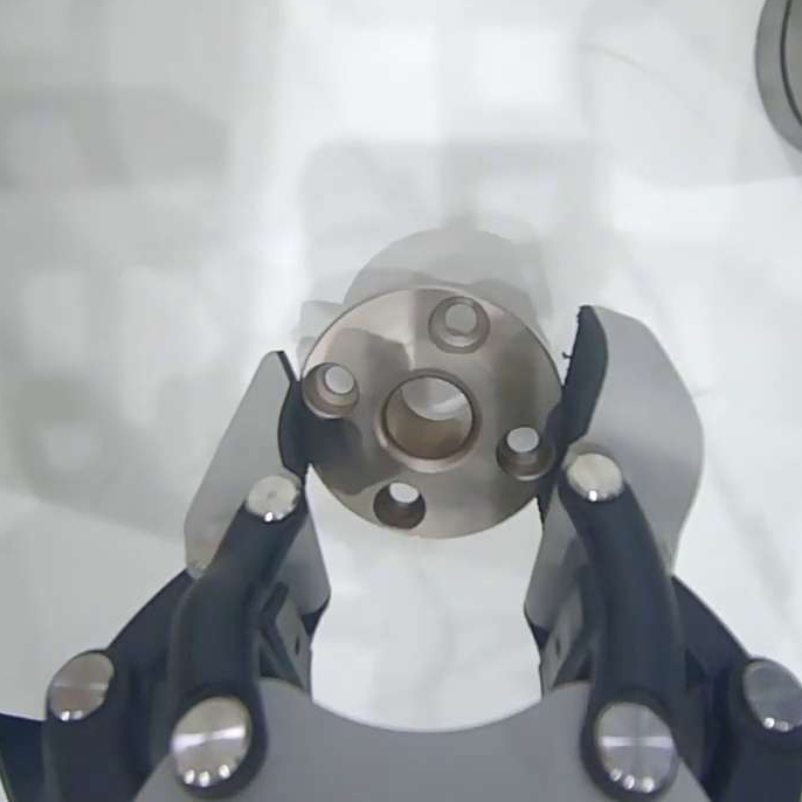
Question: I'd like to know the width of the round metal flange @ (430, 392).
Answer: The real-world width of the round metal flange @ (430, 392) is close to 1.9 inches.

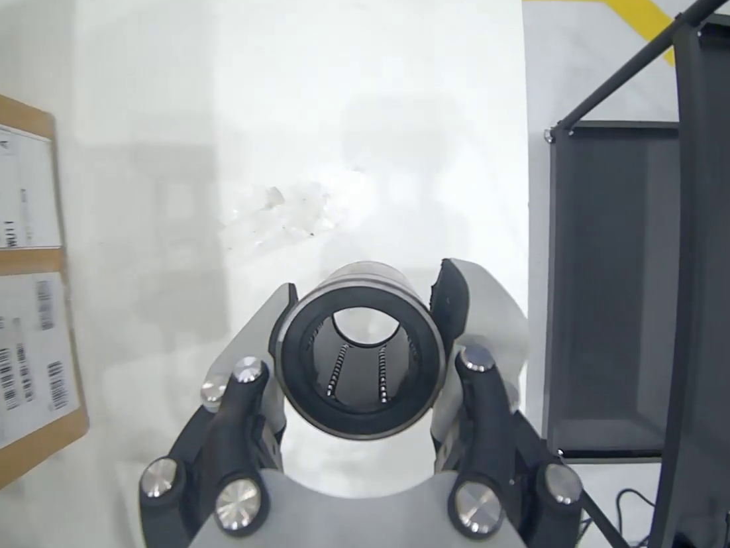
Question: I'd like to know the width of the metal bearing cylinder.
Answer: The real-world width of the metal bearing cylinder is close to 2.0 inches.

